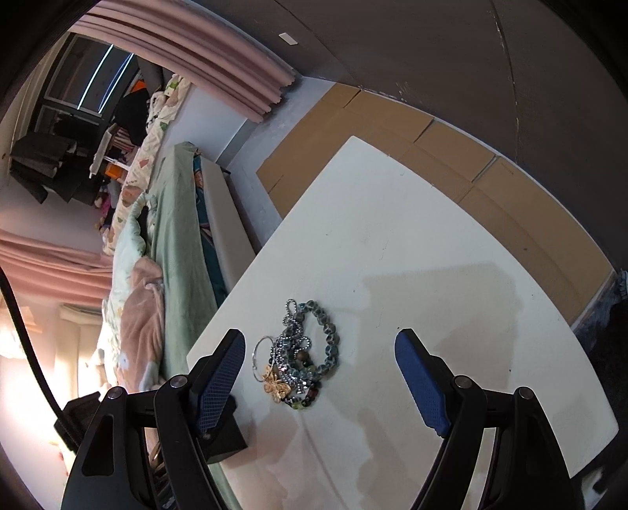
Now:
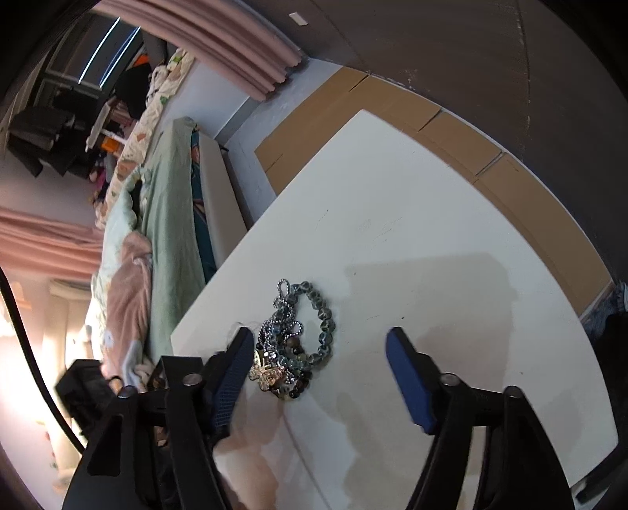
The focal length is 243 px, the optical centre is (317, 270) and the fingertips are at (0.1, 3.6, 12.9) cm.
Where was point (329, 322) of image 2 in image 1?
[334, 336]
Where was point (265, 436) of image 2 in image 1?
[281, 445]
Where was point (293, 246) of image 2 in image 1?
[299, 267]
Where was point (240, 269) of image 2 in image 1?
[250, 290]
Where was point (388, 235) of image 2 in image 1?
[385, 252]
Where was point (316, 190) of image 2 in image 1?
[316, 214]
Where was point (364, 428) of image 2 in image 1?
[373, 431]
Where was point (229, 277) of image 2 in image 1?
[241, 298]
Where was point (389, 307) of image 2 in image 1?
[392, 318]
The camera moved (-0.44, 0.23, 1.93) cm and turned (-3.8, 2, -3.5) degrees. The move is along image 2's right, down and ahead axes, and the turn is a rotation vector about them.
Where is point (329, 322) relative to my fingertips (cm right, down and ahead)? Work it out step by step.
Same point in image 1: (334, 336)
Lens distortion: small
Without the rotation = (334, 336) rotated by (3.8, -2, 3.5) degrees = (322, 320)
Parallax in x = 322 − 329 = -7 px, too small to triangulate
Depth by eye ≈ 17.8 cm
Right of the camera = (x − centre x) × depth ÷ focal length = (329 − 317) × 17.8 ÷ 243 = 0.9 cm
Down from the camera = (y − centre y) × depth ÷ focal length = (322 − 270) × 17.8 ÷ 243 = 3.8 cm
Offset = (right, down, depth) − fingertips = (0.9, 3.8, 17.8) − (0.1, 3.6, 12.9) = (0.8, 0.2, 4.9) cm
If I closed now, would that point be between the fingertips? no
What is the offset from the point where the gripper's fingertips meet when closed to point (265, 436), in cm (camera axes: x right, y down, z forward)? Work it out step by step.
Same point in image 1: (281, 445)
Lens distortion: too large to triangulate
Depth by eye ≈ 19.6 cm
Right of the camera ≈ -5.2 cm
Down from the camera ≈ 16.6 cm
Offset = (right, down, depth) − fingertips = (-5.2, 16.6, 19.6) − (0.1, 3.6, 12.9) = (-5.3, 13.0, 6.7) cm
If I closed now, would that point be between the fingertips? no
